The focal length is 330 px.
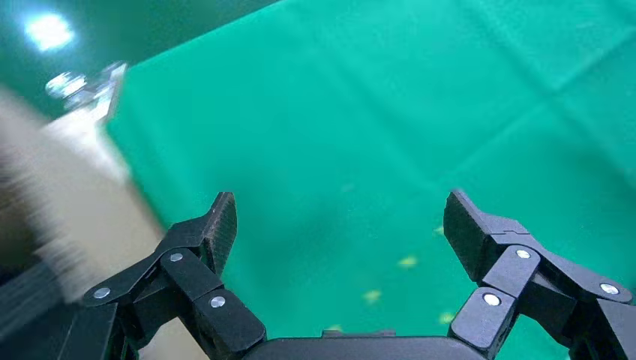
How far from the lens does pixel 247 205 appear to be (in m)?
0.370

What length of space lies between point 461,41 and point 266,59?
11.43 inches

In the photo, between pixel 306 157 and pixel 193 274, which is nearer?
pixel 193 274

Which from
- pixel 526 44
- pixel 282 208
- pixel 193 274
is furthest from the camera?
pixel 526 44

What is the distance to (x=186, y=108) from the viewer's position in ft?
1.237

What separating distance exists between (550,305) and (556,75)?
54.6cm

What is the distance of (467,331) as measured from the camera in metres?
0.076

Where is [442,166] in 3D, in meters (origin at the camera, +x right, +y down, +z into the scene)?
(0.164, -0.024, 0.434)

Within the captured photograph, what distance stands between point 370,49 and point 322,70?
77 millimetres

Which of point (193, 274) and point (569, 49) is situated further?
point (569, 49)

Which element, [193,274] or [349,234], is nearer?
[193,274]

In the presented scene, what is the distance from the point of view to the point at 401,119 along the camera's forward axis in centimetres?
43.4

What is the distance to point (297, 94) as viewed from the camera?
1.337ft

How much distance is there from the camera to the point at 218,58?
396mm

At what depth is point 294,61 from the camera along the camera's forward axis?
415 mm

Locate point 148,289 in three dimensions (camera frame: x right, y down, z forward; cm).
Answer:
(-5.2, 3.2, 9.9)

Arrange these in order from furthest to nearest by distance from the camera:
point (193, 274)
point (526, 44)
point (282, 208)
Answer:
point (526, 44)
point (282, 208)
point (193, 274)

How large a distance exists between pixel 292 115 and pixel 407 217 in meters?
0.191

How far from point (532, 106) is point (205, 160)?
0.471 meters

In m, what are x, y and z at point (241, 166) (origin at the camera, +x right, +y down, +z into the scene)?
(-0.089, -0.020, 0.374)

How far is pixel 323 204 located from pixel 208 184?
0.134m

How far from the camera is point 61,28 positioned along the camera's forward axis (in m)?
0.375

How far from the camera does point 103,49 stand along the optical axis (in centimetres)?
37.7
